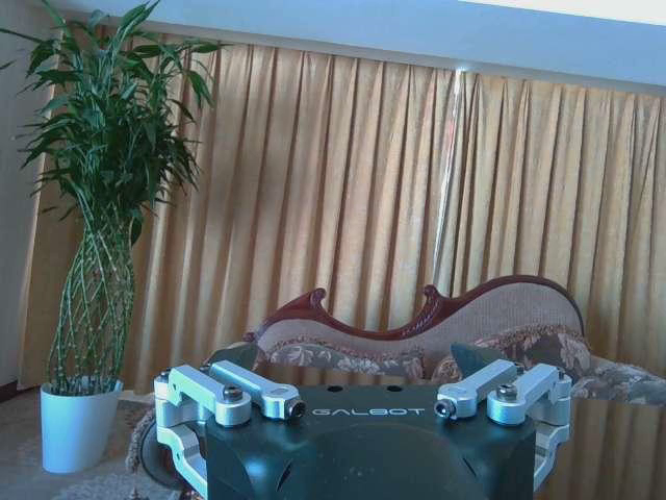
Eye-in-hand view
Input: Identify the one closer to the camera: the spot at pixel [548, 283] or the spot at pixel [230, 319].
Output: The spot at pixel [548, 283]
Input: Need depth of the spot at pixel [418, 275] from the camera. (Unit: centimeters) Roughly is fine. Spell it out.
Output: Two hundred sixty centimetres
Input: What's the range from the camera to the spot at pixel [505, 321] in centimeters? Roughly is fine. Spell it out.
Output: One hundred ninety-nine centimetres
Input: I want to know how far the spot at pixel [230, 319] is from the spot at pixel [429, 267]. (Unit: centimeters) Roughly is fine. Spell it out.
Output: One hundred thirty-one centimetres
Input: How far does the spot at pixel [535, 23] lie from the point of view of this shot in centimeters? Roughly is fine. Spell it out.
Output: One hundred ninety-two centimetres
Input: How far away does the spot at pixel [644, 242] sit from the point where this was shot in centimeters? Roughly is fine. Spell it out.
Output: Two hundred sixty-eight centimetres
